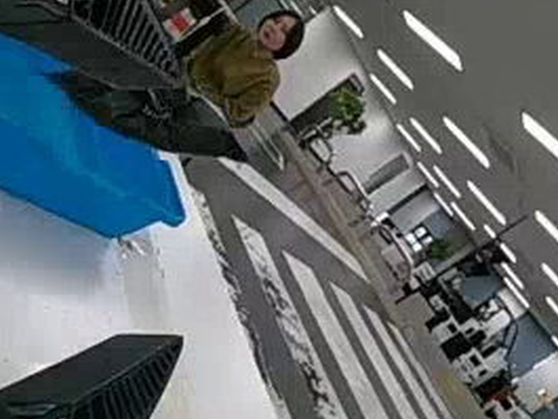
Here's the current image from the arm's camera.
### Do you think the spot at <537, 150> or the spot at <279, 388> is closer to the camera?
The nearer one is the spot at <279, 388>.

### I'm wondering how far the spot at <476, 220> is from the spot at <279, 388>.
I get 598 centimeters.

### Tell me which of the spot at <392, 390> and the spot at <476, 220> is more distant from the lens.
The spot at <476, 220>, it's more distant.

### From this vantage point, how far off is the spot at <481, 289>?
The camera is 852 centimeters from the spot at <481, 289>.

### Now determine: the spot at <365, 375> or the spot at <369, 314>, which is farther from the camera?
The spot at <369, 314> is deeper.

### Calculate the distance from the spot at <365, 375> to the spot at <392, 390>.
About 62 centimeters apart.

